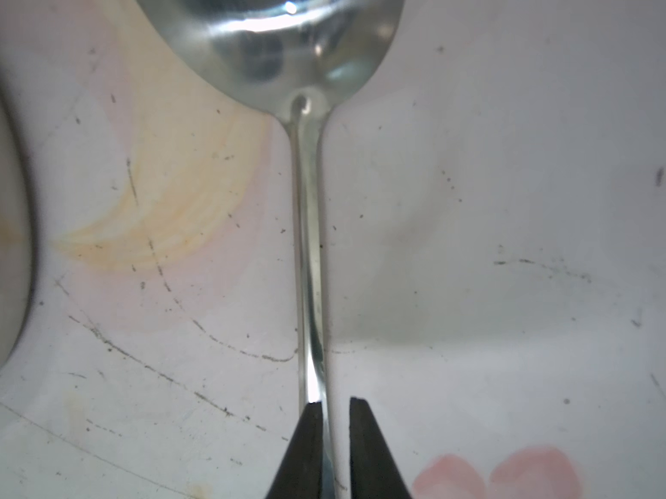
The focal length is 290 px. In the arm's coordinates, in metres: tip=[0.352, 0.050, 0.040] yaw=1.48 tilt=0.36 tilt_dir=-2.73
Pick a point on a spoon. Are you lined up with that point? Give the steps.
Spoon: at (289, 58)
Spot straight below the gripper: (345, 372)
Offset right in the image ~ -0.019 m
Offset up in the image ~ 0.111 m
Image right, in the arm's axes = (cos(yaw), sin(yaw)) = (cos(1.48), sin(1.48)) = (0.091, 0.996)
Image up, in the arm's axes = (-sin(yaw), cos(yaw)) = (-0.996, 0.091)
Move = offset right * image right + offset up * image up = -0.019 * (0.091, 0.996) + 0.111 * (-0.996, 0.091) = (-0.112, -0.009) m
New position = tip + move = (0.352, 0.050) + (-0.112, -0.009) = (0.240, 0.041) m
Distance to move = sqrt((-0.112)**2 + (-0.009)**2) = 0.112 m
Lined up (within 0.02 m)? 0.112 >= 0.02, so no
